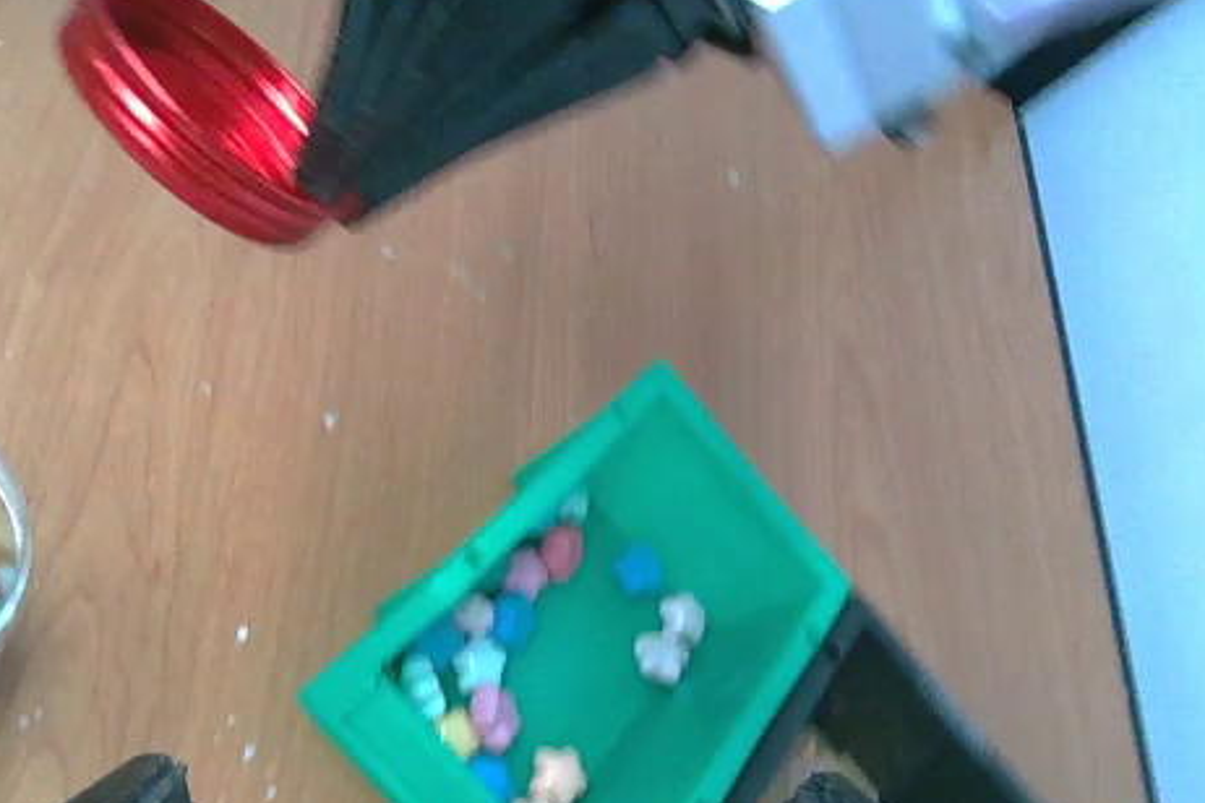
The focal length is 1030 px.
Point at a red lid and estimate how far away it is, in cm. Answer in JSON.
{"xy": [139, 84], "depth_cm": 17.3}
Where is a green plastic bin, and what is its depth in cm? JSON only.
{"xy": [674, 488], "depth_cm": 41.8}
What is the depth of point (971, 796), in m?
0.415
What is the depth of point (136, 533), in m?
0.359
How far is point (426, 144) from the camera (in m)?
0.214
